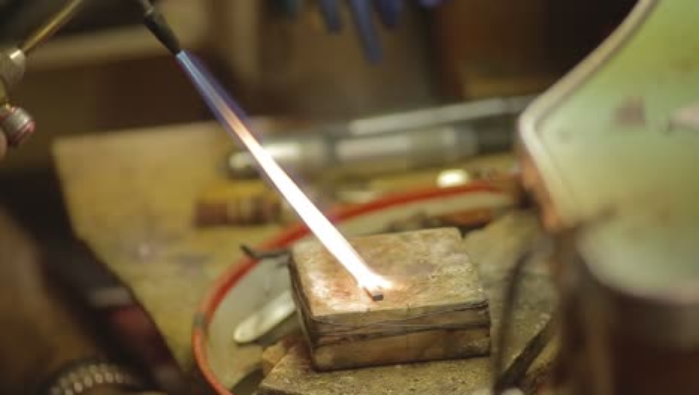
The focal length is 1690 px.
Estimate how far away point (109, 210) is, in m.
0.903
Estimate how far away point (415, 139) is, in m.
0.924
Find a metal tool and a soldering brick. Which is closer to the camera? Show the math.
Metal tool: pixel (393, 141), depth ≈ 92.7 cm
Soldering brick: pixel (405, 308), depth ≈ 66.2 cm
Comparison: 66.2 < 92.7
Closer to the camera: soldering brick
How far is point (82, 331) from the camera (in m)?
0.906
